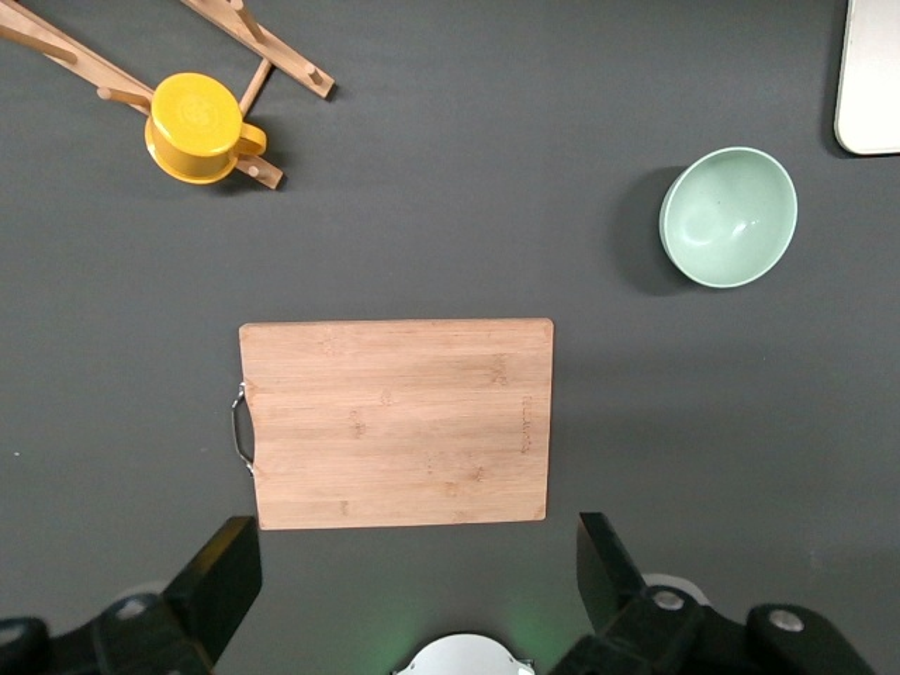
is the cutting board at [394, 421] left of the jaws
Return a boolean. true
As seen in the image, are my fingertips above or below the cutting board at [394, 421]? below
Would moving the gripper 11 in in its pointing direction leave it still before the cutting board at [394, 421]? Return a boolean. true
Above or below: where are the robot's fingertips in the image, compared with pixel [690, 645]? above
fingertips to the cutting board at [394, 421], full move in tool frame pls 2.2 in left, 2.4 in down and 17.1 in forward
